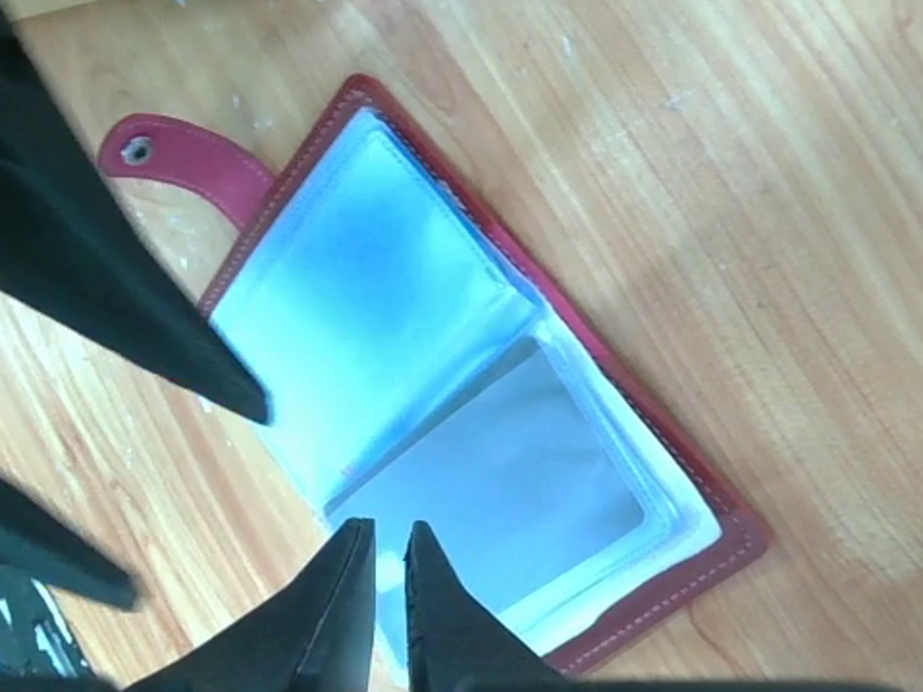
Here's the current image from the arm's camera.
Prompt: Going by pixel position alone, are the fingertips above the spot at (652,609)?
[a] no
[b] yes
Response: [b]

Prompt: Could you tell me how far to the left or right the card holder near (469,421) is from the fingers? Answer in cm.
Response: right: 1.9 cm

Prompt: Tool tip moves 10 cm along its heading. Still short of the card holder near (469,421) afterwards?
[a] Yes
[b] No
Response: [b]

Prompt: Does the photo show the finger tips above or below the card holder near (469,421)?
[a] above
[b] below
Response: [b]

